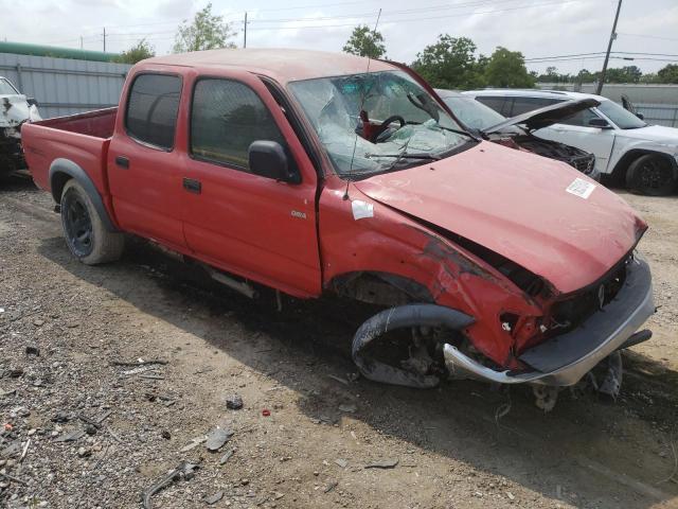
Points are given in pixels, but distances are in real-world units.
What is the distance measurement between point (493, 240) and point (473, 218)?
0.21m

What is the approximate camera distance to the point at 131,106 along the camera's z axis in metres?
4.56

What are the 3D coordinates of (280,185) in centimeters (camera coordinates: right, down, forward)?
(-36, -43, 344)

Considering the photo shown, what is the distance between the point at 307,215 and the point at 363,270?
0.49 m

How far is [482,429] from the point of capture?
3115 mm

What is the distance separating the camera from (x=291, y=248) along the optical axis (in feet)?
11.5

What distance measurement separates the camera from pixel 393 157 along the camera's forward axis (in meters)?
3.52

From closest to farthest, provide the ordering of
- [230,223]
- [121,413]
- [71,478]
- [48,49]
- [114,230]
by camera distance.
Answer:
1. [71,478]
2. [121,413]
3. [230,223]
4. [114,230]
5. [48,49]

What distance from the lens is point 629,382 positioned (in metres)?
3.59

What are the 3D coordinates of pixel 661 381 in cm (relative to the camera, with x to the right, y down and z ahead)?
(209, 82, 360)

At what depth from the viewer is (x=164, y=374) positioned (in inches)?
142

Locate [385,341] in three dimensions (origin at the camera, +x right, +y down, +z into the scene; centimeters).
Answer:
(32, 60, 382)

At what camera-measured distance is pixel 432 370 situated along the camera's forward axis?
3.29m

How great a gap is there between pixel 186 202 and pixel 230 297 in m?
1.08

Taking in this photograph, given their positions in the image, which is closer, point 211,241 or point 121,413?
point 121,413

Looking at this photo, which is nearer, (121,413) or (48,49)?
(121,413)

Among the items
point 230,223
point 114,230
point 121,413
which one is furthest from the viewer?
point 114,230

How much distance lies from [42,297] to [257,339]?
2006mm

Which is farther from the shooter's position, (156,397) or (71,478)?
(156,397)

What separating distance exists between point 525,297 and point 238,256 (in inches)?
79.7

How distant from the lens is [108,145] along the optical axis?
15.5ft

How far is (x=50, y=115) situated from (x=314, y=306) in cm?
1446

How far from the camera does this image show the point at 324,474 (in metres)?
2.77
